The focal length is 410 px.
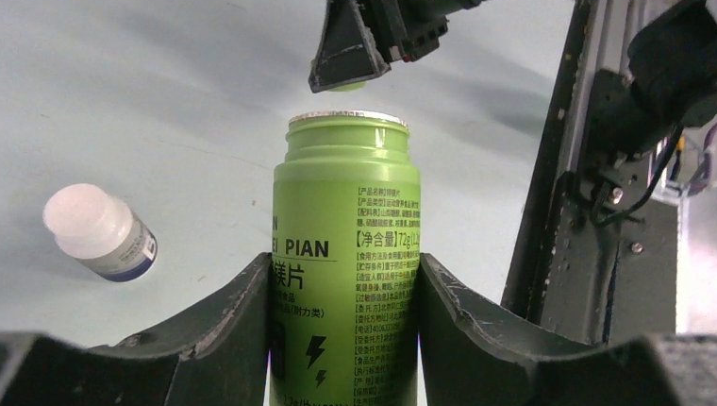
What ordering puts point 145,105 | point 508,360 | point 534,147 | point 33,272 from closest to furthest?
point 508,360, point 33,272, point 145,105, point 534,147

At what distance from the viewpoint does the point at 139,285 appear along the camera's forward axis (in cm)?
32.6

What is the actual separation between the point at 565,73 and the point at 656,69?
0.165 metres

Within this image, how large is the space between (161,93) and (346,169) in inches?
14.98

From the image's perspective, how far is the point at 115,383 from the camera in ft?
0.154

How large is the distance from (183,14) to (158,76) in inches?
3.85

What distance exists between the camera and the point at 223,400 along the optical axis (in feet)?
0.271

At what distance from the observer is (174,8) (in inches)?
18.74

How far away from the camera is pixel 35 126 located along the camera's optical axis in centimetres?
38.4

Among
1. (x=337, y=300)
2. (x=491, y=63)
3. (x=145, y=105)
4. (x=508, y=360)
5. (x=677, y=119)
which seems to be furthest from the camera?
(x=491, y=63)

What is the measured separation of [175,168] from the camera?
0.380 meters

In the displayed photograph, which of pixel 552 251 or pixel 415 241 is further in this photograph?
pixel 552 251

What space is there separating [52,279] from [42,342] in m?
0.357

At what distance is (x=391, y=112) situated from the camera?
1.443 ft

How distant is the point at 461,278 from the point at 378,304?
267 millimetres

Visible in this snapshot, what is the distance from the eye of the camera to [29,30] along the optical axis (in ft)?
1.434

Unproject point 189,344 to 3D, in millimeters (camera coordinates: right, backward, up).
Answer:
(-30, -71, -25)

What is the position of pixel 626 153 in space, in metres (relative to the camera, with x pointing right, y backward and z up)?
(0.281, -0.426, 0.052)

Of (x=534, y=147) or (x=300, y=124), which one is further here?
(x=534, y=147)

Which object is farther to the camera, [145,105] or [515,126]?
[515,126]

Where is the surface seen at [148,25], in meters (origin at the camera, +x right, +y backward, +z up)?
(-0.238, -0.460, 0.202)

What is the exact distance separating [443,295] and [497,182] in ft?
1.098

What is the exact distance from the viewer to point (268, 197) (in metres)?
0.377
